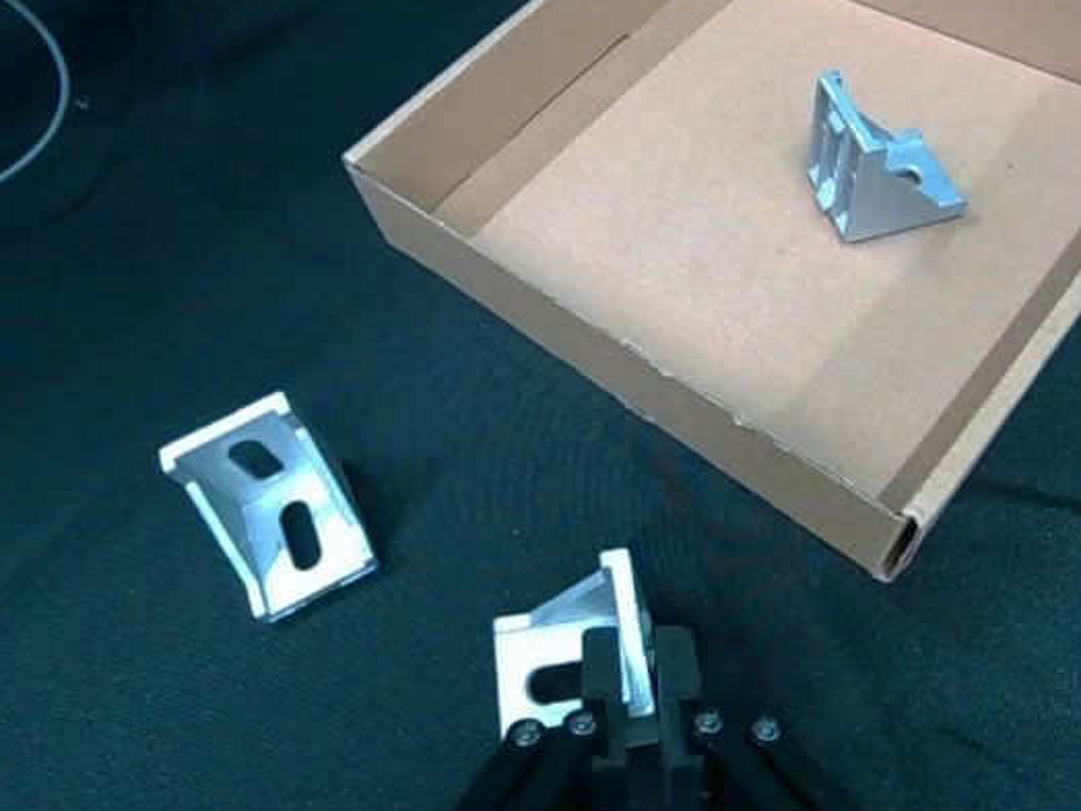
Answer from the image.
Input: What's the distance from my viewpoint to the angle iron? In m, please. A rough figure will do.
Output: Relative to the camera, the angle iron sits at a depth of 0.23m.
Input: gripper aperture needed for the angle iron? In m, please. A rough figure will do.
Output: From the image, the width of the angle iron is estimated at 0.04m.
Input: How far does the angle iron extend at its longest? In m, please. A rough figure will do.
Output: Measured along its longest side, the angle iron is about 0.05m.
